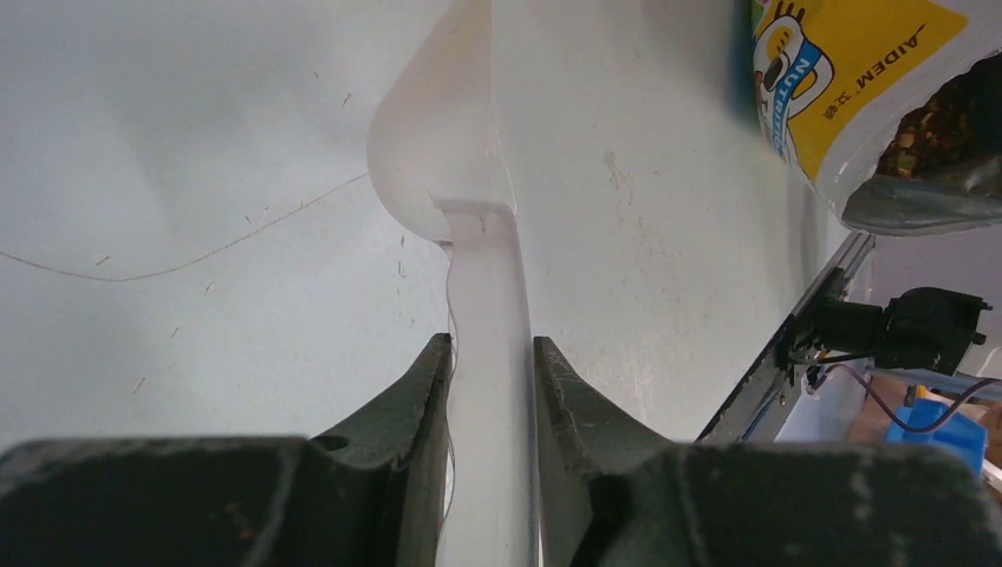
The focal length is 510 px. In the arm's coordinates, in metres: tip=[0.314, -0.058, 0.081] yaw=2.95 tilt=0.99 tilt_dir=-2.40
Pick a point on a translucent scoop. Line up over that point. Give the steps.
Translucent scoop: at (436, 164)
Spot straight below the gripper: (368, 307)
Error right in the picture ≈ 0.033 m
Error up in the picture ≈ 0.058 m
Picture right, in the arm's axes = (cos(yaw), sin(yaw)) = (cos(2.95), sin(2.95)) = (-0.982, 0.190)
Picture up, in the arm's axes = (-sin(yaw), cos(yaw)) = (-0.190, -0.982)
Move = error right · picture right + error up · picture up = 0.033 · (-0.982, 0.190) + 0.058 · (-0.190, -0.982) = (-0.043, -0.051) m
New position = tip + move = (0.314, -0.058) + (-0.043, -0.051) = (0.271, -0.109) m
Distance to move = √((-0.043)² + (-0.051)²) = 0.067 m
Lined up already (within 0.02 m)? 0.067 ≥ 0.02, so no
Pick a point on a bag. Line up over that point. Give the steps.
Bag: at (867, 64)
Spot straight below the gripper: (368, 307)
Error right in the picture ≈ 0.258 m
Error up in the picture ≈ 0.121 m
Picture right, in the arm's axes = (cos(yaw), sin(yaw)) = (cos(2.95), sin(2.95)) = (-0.982, 0.190)
Picture up, in the arm's axes = (-sin(yaw), cos(yaw)) = (-0.190, -0.982)
Move = error right · picture right + error up · picture up = 0.258 · (-0.982, 0.190) + 0.121 · (-0.190, -0.982) = (-0.276, -0.070) m
New position = tip + move = (0.314, -0.058) + (-0.276, -0.070) = (0.038, -0.128) m
Distance to move = √((-0.276)² + (-0.070)²) = 0.285 m
Lined up already (within 0.02 m)? 0.285 ≥ 0.02, so no
